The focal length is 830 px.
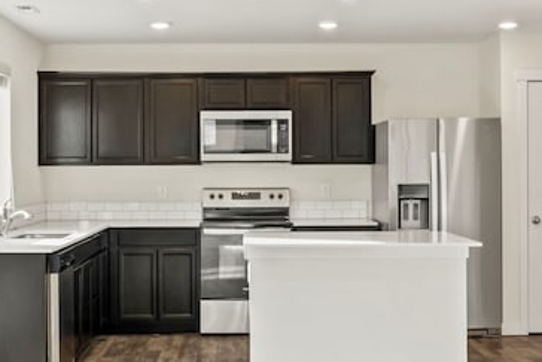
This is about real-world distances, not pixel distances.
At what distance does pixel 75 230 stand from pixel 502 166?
11.0 ft

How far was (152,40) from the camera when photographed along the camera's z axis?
6.97m

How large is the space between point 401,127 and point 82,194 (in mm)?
2793

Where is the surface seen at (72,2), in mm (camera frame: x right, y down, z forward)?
(-1269, -1141, 5300)

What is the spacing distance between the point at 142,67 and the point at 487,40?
2944 millimetres

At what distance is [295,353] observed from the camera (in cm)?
493

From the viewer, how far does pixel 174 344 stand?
6309mm

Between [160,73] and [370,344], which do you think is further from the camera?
[160,73]

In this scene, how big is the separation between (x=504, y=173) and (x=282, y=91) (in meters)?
1.92

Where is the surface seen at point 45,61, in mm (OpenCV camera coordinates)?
(-1937, -1023, 7130)

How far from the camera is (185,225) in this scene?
6685 mm

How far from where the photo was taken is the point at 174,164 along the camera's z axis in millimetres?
7034

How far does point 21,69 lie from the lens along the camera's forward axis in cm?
642

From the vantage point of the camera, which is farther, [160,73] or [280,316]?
[160,73]

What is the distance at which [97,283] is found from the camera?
242 inches

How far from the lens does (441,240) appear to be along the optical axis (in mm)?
5003

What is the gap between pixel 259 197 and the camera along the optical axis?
7100 millimetres

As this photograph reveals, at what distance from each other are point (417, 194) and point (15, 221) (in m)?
3.09

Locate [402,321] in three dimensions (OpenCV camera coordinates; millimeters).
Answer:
(780, 828, 4945)

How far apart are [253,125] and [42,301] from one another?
9.39ft

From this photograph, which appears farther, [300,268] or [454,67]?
[454,67]
